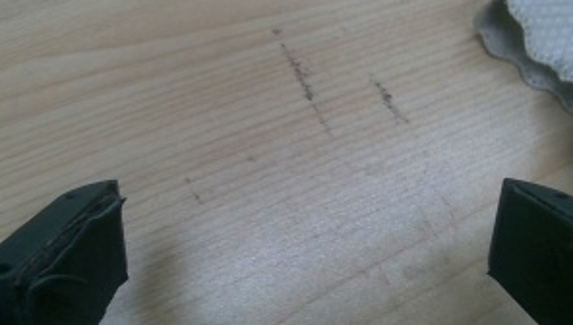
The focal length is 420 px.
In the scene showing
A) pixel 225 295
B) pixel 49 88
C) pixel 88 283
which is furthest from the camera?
pixel 49 88

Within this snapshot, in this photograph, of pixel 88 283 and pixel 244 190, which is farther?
pixel 244 190

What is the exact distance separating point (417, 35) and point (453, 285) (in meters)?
0.08

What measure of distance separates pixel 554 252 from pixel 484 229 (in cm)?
3.6

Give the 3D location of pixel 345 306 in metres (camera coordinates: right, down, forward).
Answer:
(0.014, 0.035, 0.103)

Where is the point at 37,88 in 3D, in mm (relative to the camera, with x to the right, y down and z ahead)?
(-79, -24, 128)

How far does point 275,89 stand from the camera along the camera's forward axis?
128 mm

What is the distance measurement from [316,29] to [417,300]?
87mm

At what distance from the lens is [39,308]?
0.06 metres

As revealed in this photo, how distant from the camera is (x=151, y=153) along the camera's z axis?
0.391 ft

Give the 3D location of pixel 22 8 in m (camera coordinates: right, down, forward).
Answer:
(-0.092, -0.054, 0.140)

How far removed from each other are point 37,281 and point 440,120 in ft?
0.36

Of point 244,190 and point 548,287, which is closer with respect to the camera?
point 548,287

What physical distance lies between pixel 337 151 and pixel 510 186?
46 mm

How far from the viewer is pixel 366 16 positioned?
14.0 cm

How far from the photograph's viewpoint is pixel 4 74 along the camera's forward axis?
0.13 m

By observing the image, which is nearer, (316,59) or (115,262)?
(115,262)

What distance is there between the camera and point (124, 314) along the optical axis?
0.10 meters

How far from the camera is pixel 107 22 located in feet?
0.45

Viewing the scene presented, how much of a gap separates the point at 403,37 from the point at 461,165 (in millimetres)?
46

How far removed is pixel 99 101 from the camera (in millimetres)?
126

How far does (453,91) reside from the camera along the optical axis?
12.9 centimetres

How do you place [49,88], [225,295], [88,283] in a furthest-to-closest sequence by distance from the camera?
[49,88] → [225,295] → [88,283]
